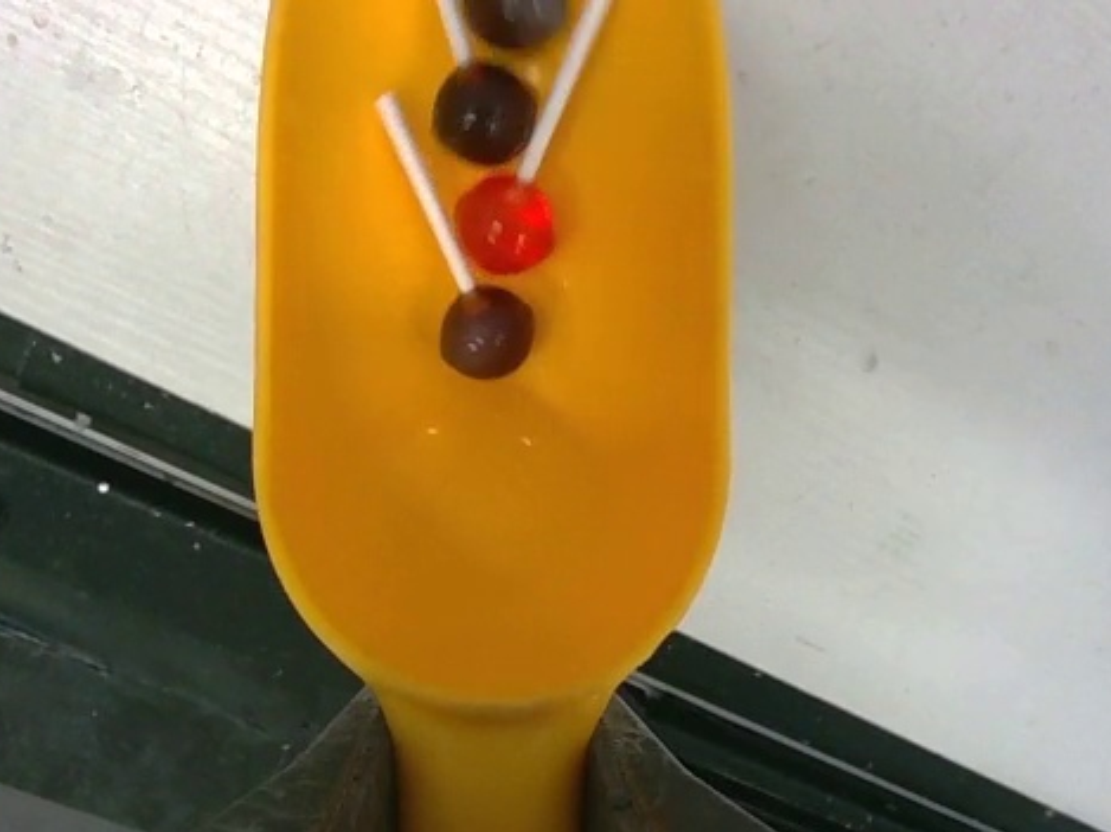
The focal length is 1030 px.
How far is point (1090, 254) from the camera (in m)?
0.230
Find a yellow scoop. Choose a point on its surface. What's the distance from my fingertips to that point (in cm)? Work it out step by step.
Where the fingertips would meet: pixel (485, 694), depth ≈ 14.9 cm
Yellow scoop: pixel (489, 510), depth ≈ 12.4 cm
Ahead = object depth − fingertip depth = 12.4 − 14.9 = -2.5 cm
Right of the fingertips ≈ 0.1 cm
Down from the fingertips ≈ -2.5 cm
Distance = √(ahead² + right² + down²) = √((-2.5)² + 0.1² + (-2.5)²) = 3.5 cm
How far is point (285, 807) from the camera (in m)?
0.093
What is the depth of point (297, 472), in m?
0.122
